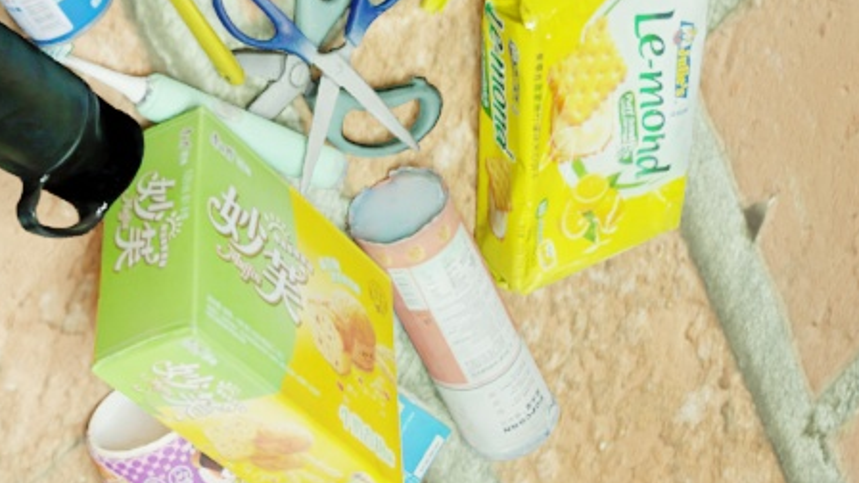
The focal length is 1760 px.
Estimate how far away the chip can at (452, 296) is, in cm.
115.3
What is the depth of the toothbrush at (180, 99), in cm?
100.6
